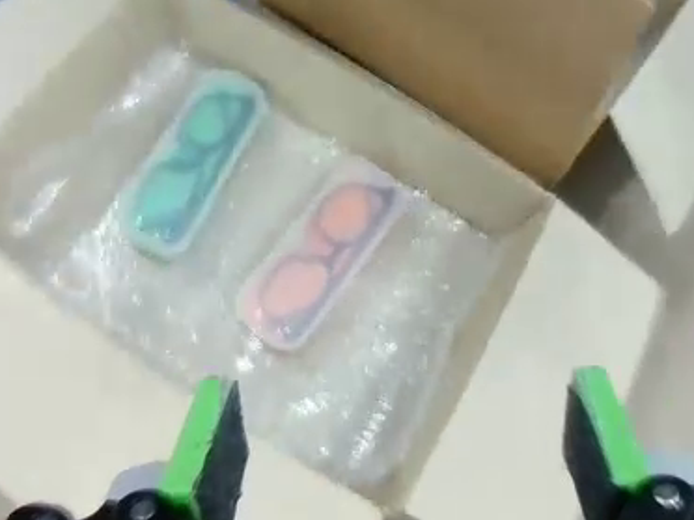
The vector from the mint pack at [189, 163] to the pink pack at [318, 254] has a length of 4.9in.
